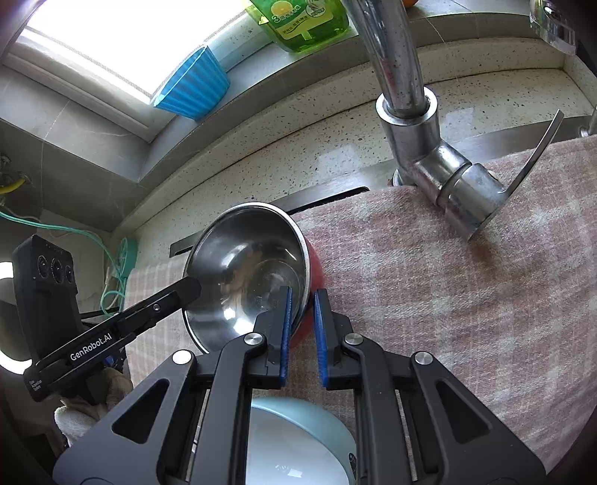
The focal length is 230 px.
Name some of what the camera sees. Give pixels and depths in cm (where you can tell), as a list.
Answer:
- pink checked cloth (466, 290): 11.9 cm
- chrome tap (418, 123): 9.7 cm
- pale blue bowl (299, 440)

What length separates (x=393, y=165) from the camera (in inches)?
7.87

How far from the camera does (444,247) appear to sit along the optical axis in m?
0.135

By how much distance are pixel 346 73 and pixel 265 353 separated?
264 mm

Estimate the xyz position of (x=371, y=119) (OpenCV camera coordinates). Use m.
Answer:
(0.082, -0.133, 0.230)

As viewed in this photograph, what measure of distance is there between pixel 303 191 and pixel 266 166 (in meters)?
0.081

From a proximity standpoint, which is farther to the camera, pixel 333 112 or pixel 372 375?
pixel 333 112

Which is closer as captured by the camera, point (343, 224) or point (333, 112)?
point (343, 224)

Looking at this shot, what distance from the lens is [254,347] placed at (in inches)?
2.85

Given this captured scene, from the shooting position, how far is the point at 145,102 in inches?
12.43

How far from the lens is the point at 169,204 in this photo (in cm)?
42.6

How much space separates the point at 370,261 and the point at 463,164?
0.094m

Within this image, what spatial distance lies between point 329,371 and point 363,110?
0.269 metres

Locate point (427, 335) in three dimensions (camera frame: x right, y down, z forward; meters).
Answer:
(0.085, 0.066, 0.125)

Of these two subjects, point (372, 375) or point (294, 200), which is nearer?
point (372, 375)

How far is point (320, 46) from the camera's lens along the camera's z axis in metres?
0.184

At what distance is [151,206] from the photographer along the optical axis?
1.379ft

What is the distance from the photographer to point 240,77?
0.252 m
